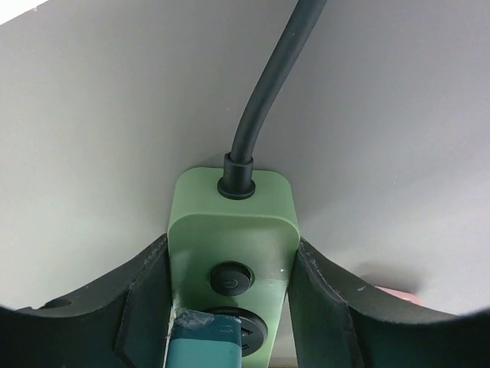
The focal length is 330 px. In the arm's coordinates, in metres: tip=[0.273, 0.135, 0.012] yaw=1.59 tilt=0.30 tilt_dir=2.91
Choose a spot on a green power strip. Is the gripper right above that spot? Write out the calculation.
Green power strip: at (253, 231)
Spot straight below the gripper: (230, 240)
Gap right in the picture ~ 0.005 m
Gap up in the picture ~ 0.030 m
Picture right, in the arm's axes = (cos(yaw), sin(yaw)) = (cos(1.59), sin(1.59)) = (-0.019, 1.000)
Picture up, in the arm's axes = (-sin(yaw), cos(yaw)) = (-1.000, -0.019)
Move = gap right * picture right + gap up * picture up = 0.005 * (-0.019, 1.000) + 0.030 * (-1.000, -0.019) = (-0.030, 0.004) m
Goal = tip + move = (0.273, 0.135) + (-0.030, 0.004) = (0.243, 0.139) m
Distance to move = sqrt((-0.030)**2 + 0.004**2) = 0.030 m
Lined up (within 0.02 m)? 0.030 >= 0.02, so no
